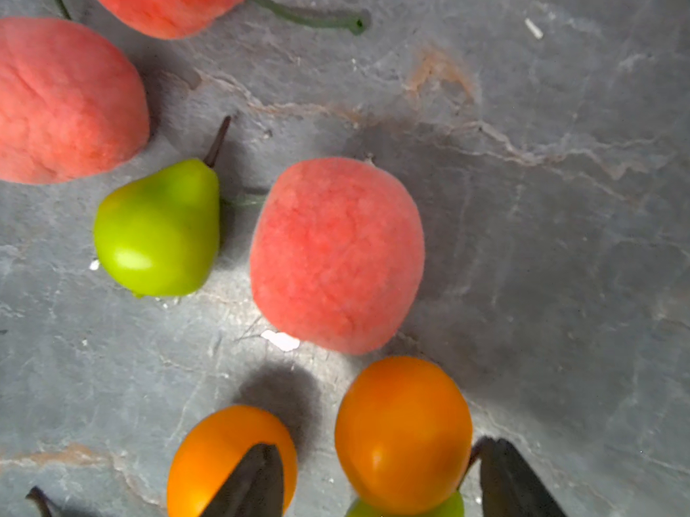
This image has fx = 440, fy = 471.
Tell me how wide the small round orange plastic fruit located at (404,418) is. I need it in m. 0.03
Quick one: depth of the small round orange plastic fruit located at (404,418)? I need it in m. 0.10
